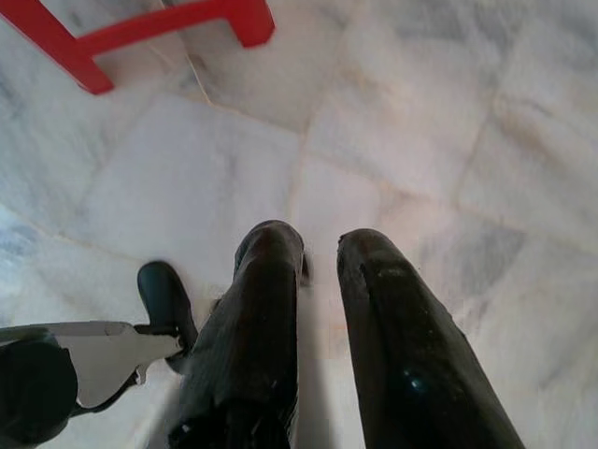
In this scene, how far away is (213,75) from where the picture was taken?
0.652 metres

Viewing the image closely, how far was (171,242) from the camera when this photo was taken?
2.154ft

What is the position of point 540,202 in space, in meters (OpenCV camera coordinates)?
(0.428, -0.028, 0.656)

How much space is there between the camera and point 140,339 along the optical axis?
0.470 metres

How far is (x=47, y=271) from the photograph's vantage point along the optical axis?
2.174ft

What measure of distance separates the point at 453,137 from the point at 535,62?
7.69 inches

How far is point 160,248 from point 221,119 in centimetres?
24.8

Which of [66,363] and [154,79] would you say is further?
[154,79]

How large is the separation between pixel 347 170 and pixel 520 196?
12.18 inches

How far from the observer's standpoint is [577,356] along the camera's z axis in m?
0.659

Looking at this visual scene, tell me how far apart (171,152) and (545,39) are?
681 millimetres

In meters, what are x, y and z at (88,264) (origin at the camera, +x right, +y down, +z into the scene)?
(-0.365, 0.080, 0.660)

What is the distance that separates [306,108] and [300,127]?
3.4 cm

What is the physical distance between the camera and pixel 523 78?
655 mm

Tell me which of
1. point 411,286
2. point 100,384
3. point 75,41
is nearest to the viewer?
point 411,286

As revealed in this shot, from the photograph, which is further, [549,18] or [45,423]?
[549,18]

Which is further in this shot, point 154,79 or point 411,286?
point 154,79

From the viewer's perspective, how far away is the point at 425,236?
2.149 feet

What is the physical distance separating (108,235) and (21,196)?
0.169 metres

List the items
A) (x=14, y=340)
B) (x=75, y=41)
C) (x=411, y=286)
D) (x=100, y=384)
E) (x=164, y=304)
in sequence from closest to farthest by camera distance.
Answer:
1. (x=411, y=286)
2. (x=14, y=340)
3. (x=100, y=384)
4. (x=75, y=41)
5. (x=164, y=304)

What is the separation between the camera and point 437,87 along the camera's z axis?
0.654 meters

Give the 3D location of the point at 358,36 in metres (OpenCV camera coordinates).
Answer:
(0.107, -0.315, 0.652)

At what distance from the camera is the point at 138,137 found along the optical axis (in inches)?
25.81
